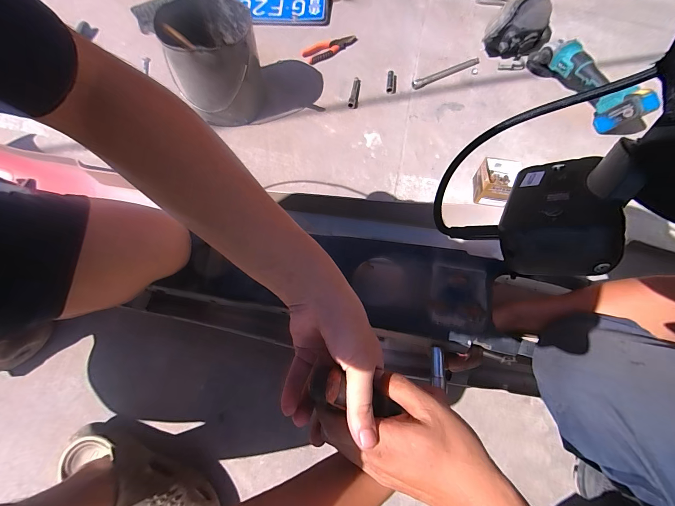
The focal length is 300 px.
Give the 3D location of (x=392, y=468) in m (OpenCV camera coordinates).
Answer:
(0.041, 0.161, 0.226)

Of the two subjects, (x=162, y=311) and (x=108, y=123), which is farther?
(x=162, y=311)

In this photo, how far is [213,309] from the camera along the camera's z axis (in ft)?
1.889

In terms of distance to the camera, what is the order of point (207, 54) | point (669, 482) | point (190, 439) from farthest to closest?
point (207, 54), point (190, 439), point (669, 482)

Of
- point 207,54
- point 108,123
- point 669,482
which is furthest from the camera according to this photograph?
point 207,54

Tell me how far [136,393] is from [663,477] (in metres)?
0.766

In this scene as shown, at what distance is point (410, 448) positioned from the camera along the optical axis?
0.221m

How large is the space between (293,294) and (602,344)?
33.5 cm

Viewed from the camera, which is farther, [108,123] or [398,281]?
[398,281]

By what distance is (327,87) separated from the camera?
3.055ft

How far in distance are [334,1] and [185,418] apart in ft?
4.556

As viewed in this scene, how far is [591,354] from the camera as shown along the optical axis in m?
0.321

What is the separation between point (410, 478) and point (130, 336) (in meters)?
0.628

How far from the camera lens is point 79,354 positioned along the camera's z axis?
0.620 m

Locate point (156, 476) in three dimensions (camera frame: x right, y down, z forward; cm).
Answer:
(-29.0, 35.9, 48.4)

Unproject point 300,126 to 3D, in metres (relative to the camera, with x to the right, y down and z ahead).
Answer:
(-0.108, -0.373, 0.887)

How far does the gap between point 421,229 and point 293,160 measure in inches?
17.36

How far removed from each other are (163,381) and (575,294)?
2.411ft

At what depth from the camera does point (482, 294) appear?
43.4 cm

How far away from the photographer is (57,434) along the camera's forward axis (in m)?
0.559

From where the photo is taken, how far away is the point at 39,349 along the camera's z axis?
61.0 cm

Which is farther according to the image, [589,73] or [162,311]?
[589,73]

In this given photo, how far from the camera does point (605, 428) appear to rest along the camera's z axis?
11.96 inches
